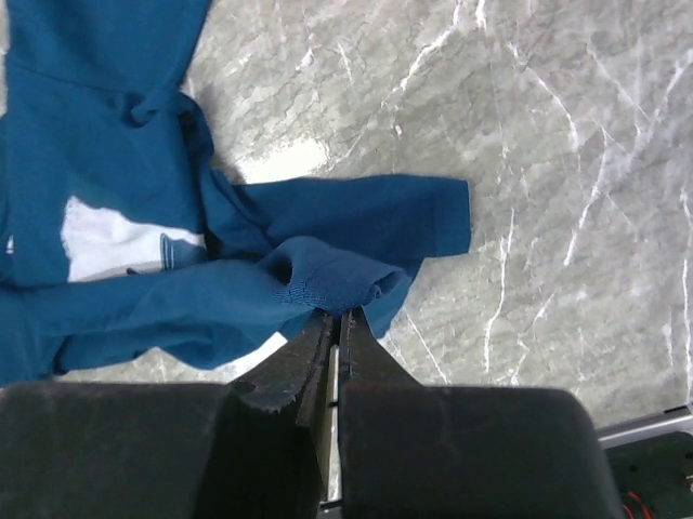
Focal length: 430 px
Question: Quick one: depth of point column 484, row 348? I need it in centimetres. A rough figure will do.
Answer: 34

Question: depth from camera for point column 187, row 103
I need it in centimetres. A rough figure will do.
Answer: 30

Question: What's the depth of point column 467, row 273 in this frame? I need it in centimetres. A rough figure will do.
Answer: 32

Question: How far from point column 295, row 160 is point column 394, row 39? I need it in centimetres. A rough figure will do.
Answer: 11

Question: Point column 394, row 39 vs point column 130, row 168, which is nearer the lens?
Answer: point column 394, row 39

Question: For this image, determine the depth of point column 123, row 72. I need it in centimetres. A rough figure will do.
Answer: 33

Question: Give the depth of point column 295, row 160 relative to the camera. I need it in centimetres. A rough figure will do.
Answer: 33

